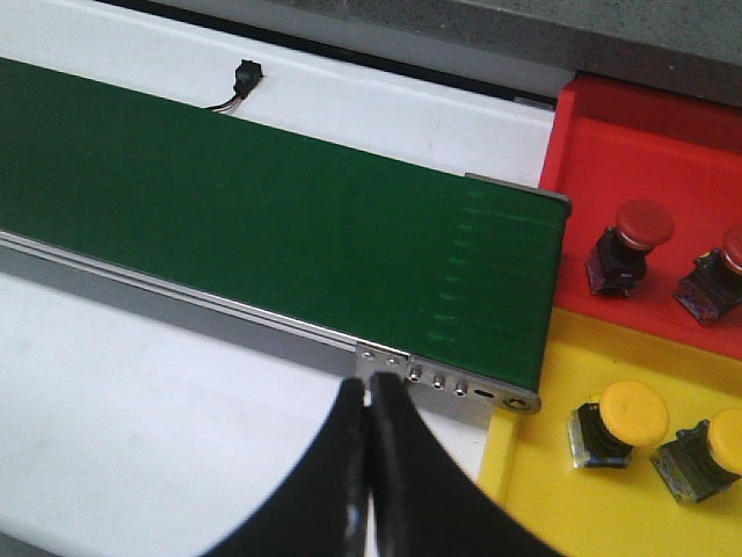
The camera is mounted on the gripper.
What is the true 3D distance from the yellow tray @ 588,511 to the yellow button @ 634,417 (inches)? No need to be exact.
Around 3 in, point to point.
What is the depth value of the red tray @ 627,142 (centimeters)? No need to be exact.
That's 53 cm.
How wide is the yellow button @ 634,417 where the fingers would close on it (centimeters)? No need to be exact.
Somewhere near 4 cm.
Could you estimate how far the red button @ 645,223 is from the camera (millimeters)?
Approximately 382 mm.
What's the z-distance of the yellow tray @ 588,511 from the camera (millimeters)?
I'd say 356 mm.
